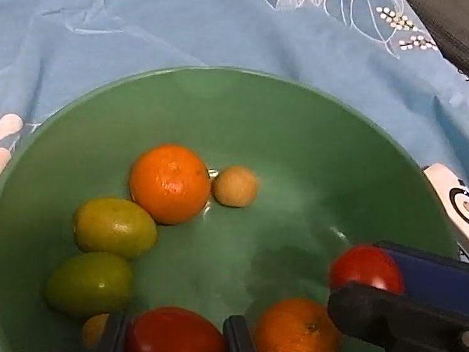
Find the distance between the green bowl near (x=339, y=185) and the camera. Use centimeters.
21.6 cm

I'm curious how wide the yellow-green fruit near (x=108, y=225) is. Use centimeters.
2.9 cm

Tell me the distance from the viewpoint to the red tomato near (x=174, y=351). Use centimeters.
10.0 cm

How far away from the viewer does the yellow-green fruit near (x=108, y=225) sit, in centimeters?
19.7 cm

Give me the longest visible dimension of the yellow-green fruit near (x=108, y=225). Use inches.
1.8 in

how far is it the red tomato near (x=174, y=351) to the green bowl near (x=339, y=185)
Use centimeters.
16.1 cm

